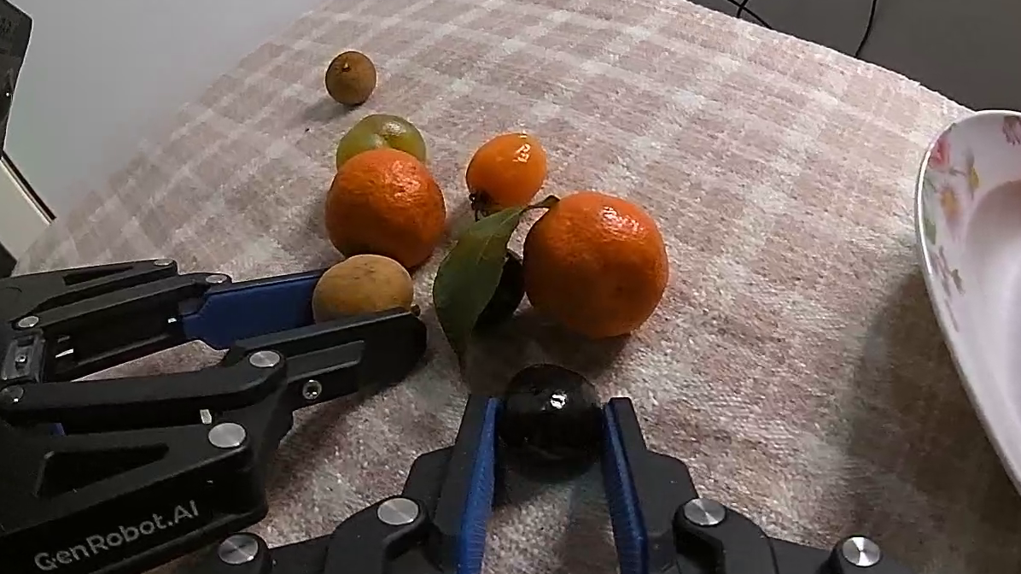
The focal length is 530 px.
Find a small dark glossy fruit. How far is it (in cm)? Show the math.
Pixel: (551, 408)
Edges: (500, 414), (601, 414)
Apparent size = 601 - 500 = 101 px
Real size ≈ 2.3 cm
Depth = focal length * real size / apparent size = 530 * 2.3 / 101 = 12.1 cm
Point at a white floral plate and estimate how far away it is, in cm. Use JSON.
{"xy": [977, 238], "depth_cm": 12.5}
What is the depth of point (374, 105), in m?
0.233
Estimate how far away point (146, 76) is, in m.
0.273
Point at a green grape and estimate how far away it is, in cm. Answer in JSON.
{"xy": [380, 131], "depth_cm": 17.9}
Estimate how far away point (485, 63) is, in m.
0.239
